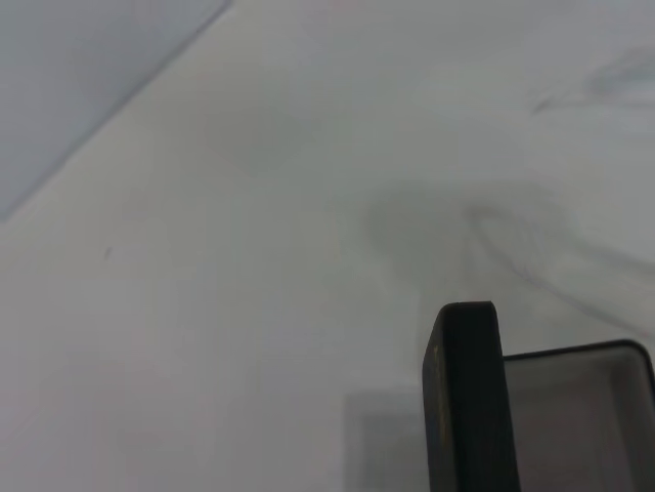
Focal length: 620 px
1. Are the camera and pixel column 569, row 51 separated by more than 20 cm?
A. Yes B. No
A
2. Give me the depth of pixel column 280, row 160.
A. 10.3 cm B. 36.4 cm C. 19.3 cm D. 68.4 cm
B
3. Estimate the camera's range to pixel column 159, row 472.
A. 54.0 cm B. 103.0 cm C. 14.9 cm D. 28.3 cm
D
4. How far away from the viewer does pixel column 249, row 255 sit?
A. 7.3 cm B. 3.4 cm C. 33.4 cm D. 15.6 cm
C
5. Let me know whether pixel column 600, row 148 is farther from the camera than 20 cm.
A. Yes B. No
A
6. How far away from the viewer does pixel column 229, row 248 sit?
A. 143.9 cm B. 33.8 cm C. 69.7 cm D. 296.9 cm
B
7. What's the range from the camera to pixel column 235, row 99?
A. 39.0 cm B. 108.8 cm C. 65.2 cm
A
